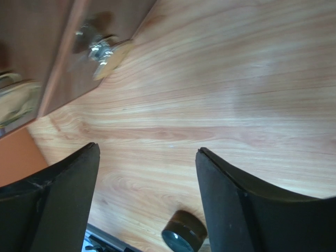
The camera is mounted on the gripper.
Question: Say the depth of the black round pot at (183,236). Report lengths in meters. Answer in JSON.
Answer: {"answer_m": 0.249}

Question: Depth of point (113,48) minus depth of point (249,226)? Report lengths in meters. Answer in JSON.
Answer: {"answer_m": 0.085}

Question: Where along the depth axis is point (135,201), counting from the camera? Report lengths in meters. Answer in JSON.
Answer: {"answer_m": 0.338}

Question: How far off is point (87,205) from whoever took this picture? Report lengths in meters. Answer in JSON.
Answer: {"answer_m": 0.123}

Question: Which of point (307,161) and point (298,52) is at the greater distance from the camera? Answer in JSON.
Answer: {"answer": "point (307,161)"}

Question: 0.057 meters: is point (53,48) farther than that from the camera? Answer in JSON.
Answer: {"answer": true}

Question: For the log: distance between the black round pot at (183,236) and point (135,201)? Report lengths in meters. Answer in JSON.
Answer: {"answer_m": 0.111}

